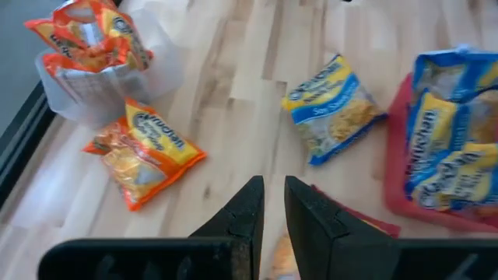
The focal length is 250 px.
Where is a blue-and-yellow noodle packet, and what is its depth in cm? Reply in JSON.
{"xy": [334, 110], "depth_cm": 34.4}
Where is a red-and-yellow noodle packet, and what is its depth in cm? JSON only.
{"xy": [149, 156], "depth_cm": 32.7}
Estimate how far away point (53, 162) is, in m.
0.37
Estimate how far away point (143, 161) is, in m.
0.33
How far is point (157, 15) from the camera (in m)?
0.49
